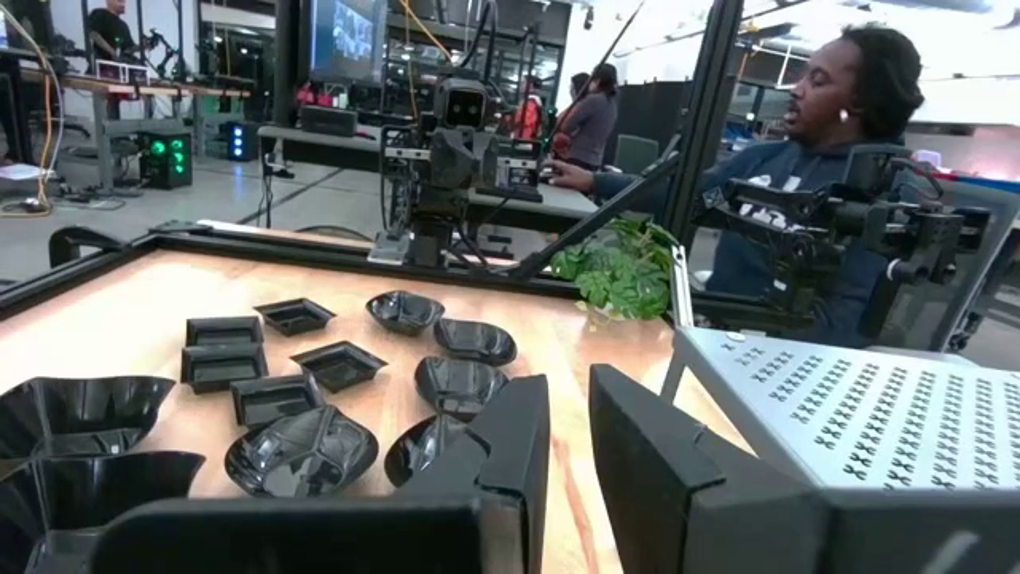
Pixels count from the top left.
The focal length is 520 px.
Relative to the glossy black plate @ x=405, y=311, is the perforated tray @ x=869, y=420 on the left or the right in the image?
right
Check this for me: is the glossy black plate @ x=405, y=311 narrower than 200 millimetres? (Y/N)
Y
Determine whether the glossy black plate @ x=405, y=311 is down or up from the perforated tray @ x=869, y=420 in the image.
up
